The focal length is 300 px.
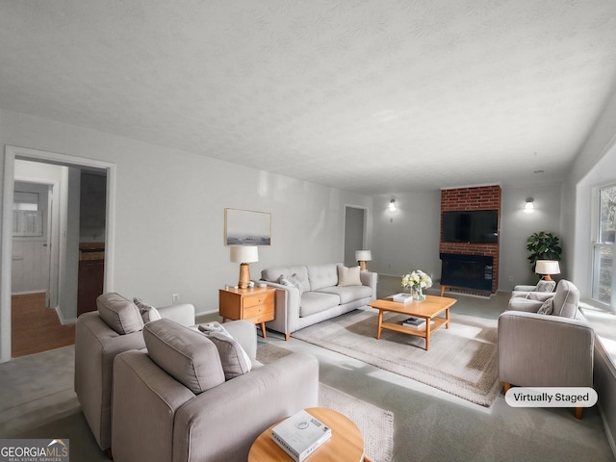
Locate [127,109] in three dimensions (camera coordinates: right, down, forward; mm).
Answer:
(-1783, -1203, 2938)

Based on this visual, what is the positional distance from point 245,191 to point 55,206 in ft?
9.92

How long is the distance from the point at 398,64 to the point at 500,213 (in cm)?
604

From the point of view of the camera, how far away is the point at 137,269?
3902mm

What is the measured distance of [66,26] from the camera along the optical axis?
176 centimetres

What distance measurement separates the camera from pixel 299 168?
5.44 m

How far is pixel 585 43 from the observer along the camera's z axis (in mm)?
1800

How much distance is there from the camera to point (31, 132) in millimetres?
3115

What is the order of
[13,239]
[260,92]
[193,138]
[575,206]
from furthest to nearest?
[13,239] > [575,206] > [193,138] > [260,92]

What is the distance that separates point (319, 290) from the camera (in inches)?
190

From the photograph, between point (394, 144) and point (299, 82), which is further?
point (394, 144)

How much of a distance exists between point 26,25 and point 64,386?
2671mm

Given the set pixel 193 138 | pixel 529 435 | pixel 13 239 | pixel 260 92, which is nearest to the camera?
pixel 529 435

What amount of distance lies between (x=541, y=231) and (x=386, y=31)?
22.2ft

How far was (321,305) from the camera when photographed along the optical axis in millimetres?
4152

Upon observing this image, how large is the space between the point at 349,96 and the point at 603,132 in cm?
236

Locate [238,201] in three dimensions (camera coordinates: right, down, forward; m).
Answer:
(-1.22, -0.51, 5.20)

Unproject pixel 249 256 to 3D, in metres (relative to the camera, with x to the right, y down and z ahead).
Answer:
(-0.74, 0.32, 3.78)

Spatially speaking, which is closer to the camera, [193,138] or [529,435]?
[529,435]

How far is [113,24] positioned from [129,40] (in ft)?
0.48

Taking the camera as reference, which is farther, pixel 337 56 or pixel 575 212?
pixel 575 212

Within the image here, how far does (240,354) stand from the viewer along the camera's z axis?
4.95ft

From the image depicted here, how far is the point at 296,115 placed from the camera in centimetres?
305
